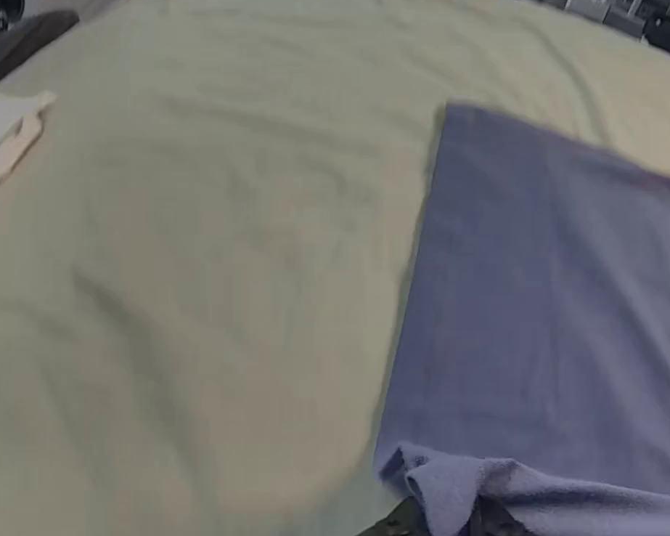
Tell me the distance from the viewpoint to the surface at (534, 55). Measure in mm. Roughly is fine.
=> 500
Find the real distance, not the image one, between the surface at (388, 61) and the surface at (96, 335). Measure in mm. Roughly is fine.
=> 401
I want to know how far the surface at (499, 59) is from the camera. Measure in mm. Roughly is fine.
=> 472
